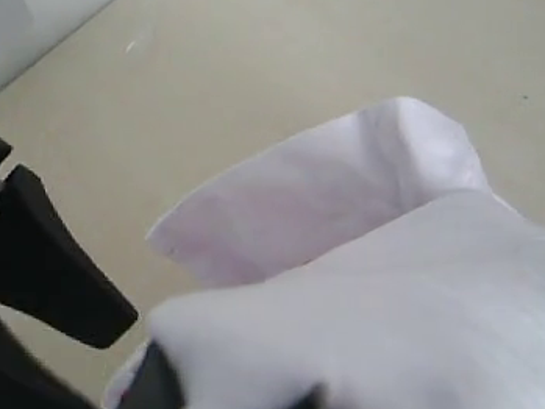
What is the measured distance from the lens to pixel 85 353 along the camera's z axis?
1.841 feet

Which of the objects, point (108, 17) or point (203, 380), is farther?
point (108, 17)

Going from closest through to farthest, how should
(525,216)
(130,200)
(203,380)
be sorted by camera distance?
1. (203,380)
2. (525,216)
3. (130,200)

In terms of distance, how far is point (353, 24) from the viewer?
67.2cm

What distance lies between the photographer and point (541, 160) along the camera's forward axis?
1.735 ft

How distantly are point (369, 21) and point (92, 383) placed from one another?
1.228 feet

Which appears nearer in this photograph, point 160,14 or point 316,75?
point 316,75

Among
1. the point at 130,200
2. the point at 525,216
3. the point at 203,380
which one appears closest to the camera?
the point at 203,380

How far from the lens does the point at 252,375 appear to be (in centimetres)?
10.2

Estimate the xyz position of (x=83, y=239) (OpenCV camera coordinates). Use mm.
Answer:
(-157, 29, 631)

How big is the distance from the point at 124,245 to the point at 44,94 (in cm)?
24.5

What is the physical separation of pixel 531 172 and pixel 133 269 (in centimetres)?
29.5

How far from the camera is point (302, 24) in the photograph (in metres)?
0.696

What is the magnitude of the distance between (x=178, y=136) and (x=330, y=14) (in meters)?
0.174

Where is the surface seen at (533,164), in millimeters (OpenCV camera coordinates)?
(172, -27, 528)

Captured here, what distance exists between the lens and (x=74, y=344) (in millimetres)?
569

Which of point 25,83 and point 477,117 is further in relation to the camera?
point 25,83

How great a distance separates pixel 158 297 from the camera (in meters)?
0.570

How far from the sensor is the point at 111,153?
0.682 m

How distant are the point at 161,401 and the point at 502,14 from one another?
1.913 ft

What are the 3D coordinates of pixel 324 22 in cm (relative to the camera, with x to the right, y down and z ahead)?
(4.5, -16.1, 68.6)

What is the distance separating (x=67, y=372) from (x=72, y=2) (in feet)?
1.357

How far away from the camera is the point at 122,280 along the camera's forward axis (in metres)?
0.591
